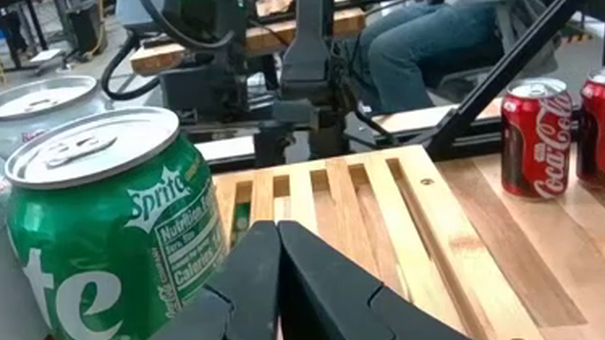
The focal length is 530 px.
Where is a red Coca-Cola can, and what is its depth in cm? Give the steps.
Pixel: (539, 102)
Edges: (537, 78), (537, 198)
Span in the image = 198 - 78 = 120 px
Physical span ≈ 12.9 cm
Depth = focal length · physical span / span in the image = 530 · 12.9 / 120 = 57.0 cm
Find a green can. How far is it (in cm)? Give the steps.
Pixel: (115, 222)
Edges: (23, 269), (212, 189)
Span in the image = √((212 - 23)² + (269 - 189)²) = 205 px
Physical span ≈ 6.0 cm
Depth = focal length · physical span / span in the image = 530 · 6.0 / 205 = 15.5 cm
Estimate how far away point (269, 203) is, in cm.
35.8
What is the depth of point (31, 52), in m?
5.447
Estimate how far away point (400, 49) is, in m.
1.709
